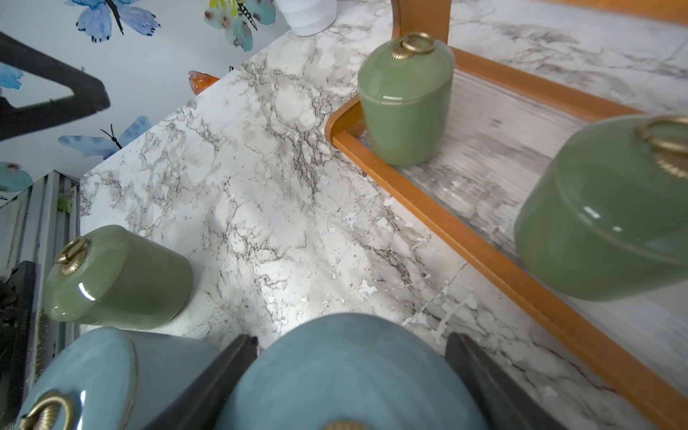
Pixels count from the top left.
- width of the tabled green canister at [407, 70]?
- 71 millimetres, roughly.
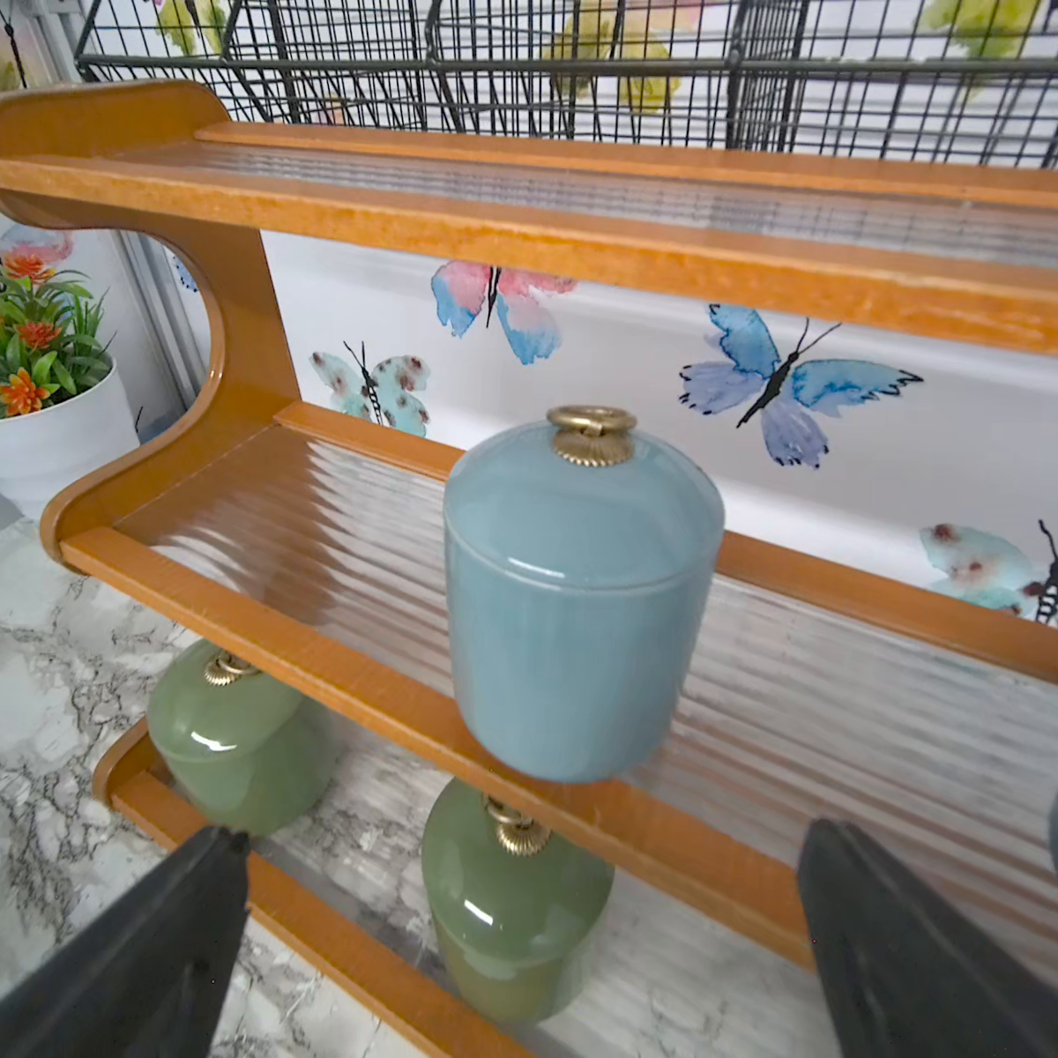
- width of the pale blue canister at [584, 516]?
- 65 millimetres, roughly.
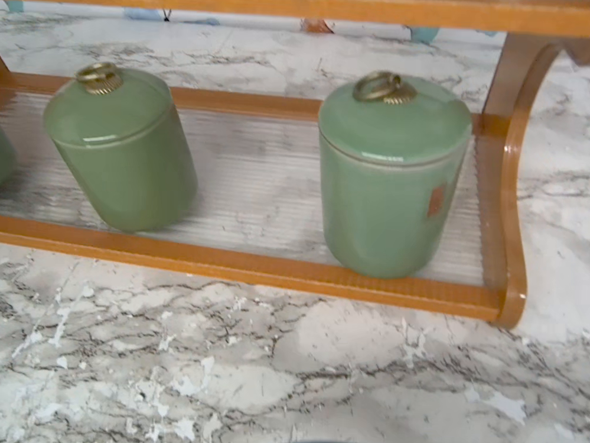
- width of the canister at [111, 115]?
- 71 millimetres, roughly.
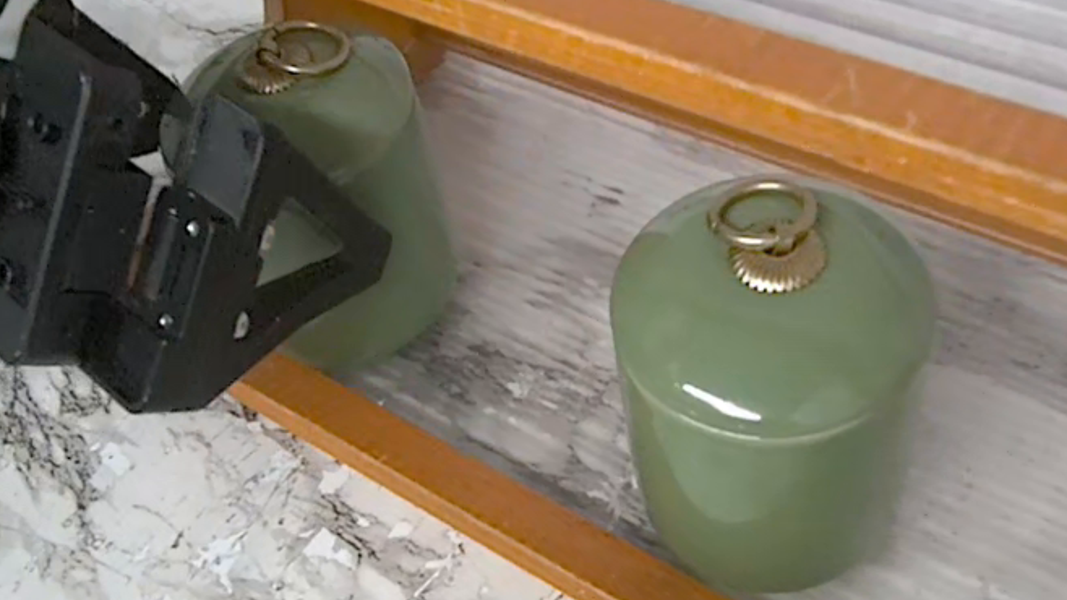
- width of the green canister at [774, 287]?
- 65 millimetres, roughly.
